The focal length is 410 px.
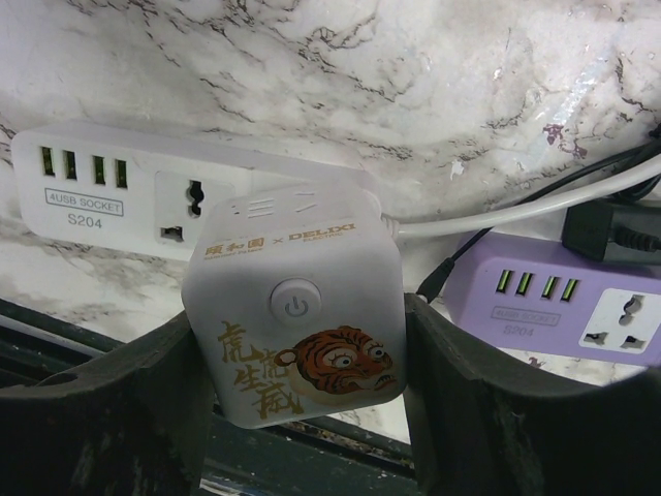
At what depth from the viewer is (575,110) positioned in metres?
0.182

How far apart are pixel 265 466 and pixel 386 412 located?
0.100 metres

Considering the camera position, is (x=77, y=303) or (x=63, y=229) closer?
(x=63, y=229)

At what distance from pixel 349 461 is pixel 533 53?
271 mm

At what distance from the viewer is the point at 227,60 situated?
17.9 centimetres

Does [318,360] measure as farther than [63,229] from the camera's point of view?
No

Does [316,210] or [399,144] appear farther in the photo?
[399,144]

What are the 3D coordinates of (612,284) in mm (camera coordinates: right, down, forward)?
(129, 16, 185)

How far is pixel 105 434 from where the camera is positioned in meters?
0.067

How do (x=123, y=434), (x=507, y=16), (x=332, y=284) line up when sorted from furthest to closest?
(x=507, y=16)
(x=332, y=284)
(x=123, y=434)

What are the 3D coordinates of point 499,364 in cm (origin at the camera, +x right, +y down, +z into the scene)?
(3.4, 2.4, 8.4)

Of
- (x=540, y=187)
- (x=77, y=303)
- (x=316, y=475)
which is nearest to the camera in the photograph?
(x=540, y=187)

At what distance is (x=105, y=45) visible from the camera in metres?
0.178

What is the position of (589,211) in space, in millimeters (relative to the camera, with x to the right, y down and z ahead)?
(118, -18, 185)

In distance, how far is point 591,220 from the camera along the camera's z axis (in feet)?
0.603

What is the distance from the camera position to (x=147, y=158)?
16.8 cm

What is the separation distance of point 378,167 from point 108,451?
160 millimetres

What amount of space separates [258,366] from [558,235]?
17.0 cm

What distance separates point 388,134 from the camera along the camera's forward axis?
0.190 metres

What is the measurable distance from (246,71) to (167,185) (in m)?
0.062

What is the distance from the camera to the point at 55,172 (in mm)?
171

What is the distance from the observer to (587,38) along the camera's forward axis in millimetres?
171

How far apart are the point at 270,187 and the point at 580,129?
14.5 cm
